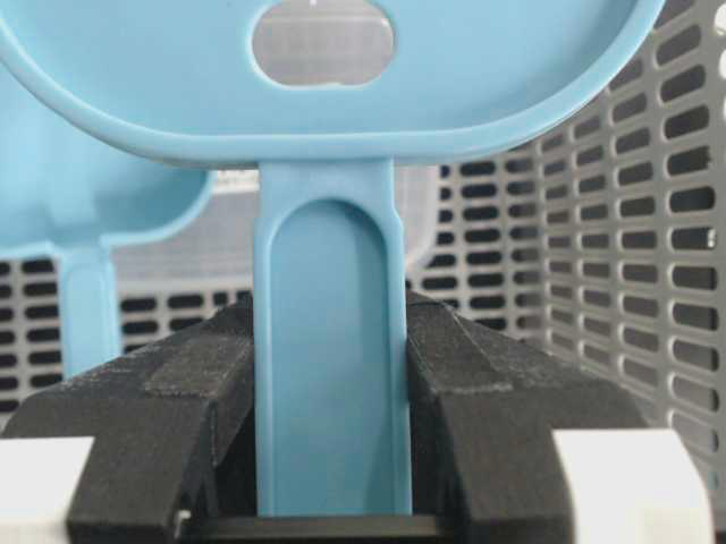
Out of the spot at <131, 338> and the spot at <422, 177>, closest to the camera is the spot at <422, 177>.
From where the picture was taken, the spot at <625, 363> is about 35.9 centimeters away.
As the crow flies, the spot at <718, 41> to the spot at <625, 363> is 15.6 centimeters.
